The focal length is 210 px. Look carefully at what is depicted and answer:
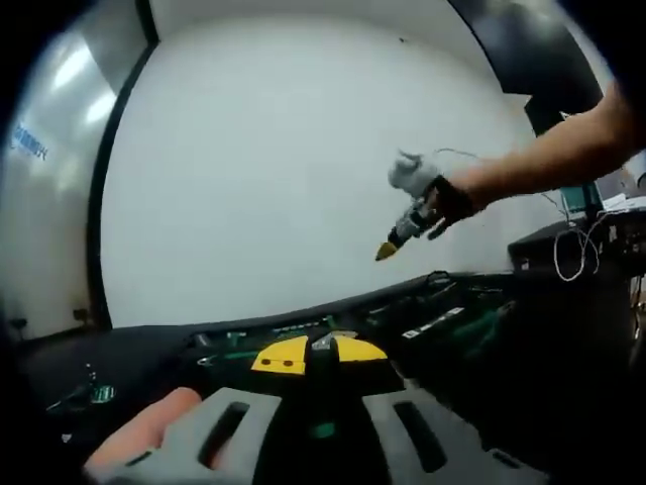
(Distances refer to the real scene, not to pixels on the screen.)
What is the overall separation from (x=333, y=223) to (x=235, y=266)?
0.323 m

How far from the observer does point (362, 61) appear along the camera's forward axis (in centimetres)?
81.1

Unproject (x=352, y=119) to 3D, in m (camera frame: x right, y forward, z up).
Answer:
(0.099, 0.733, 0.474)

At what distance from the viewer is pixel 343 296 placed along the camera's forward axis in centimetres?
64.5

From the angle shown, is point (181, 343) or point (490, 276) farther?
point (490, 276)

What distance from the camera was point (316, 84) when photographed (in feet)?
2.348

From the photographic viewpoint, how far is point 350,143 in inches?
28.17

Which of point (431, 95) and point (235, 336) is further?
point (431, 95)

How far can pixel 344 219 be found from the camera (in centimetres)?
67.6

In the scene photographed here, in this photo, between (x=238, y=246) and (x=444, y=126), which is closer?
(x=238, y=246)

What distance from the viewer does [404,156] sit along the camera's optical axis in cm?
28.7

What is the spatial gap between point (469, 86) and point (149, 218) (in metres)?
2.206

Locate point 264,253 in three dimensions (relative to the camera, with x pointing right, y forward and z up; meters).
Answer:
(-0.181, 0.600, -0.034)

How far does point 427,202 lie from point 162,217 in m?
0.707

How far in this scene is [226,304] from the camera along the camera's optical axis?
0.551 m

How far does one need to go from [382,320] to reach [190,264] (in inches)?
21.44

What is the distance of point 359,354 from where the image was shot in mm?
82

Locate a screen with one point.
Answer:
(574, 199)

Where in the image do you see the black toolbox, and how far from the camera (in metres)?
(459, 321), 0.206 metres
